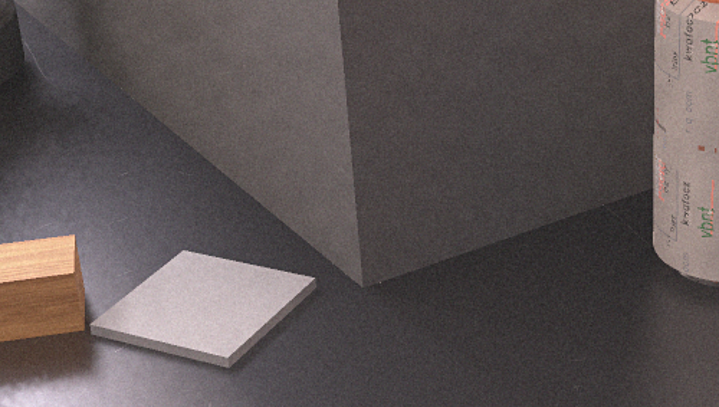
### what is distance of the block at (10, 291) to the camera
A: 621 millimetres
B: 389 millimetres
A

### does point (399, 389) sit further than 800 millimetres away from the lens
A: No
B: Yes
A

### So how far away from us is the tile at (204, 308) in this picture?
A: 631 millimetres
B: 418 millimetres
A

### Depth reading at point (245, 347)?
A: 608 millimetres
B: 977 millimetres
A

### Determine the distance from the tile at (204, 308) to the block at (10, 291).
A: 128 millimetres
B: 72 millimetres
B

